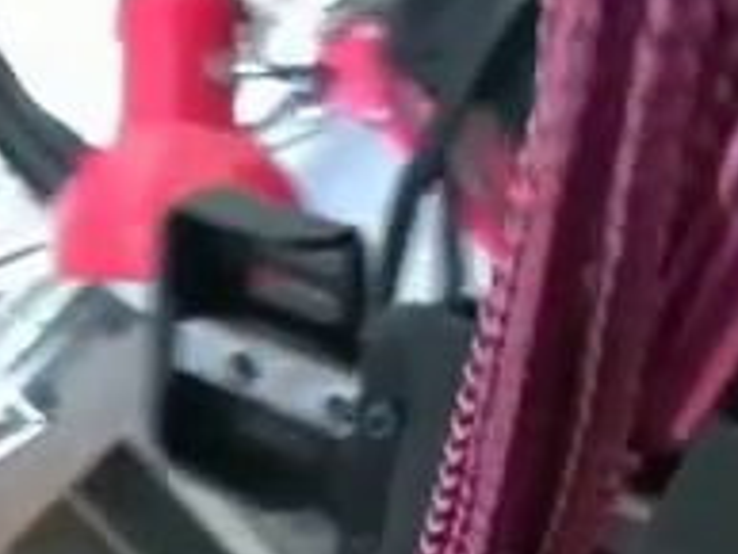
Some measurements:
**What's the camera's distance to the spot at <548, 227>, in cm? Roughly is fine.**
About 8 centimeters.

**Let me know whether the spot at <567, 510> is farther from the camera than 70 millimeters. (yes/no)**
Yes.

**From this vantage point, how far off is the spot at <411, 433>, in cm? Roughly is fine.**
About 18 centimeters.

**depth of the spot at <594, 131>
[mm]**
About 80 millimeters.

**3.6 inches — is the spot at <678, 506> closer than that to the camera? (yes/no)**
No.

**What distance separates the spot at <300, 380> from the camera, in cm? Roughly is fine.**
About 22 centimeters.

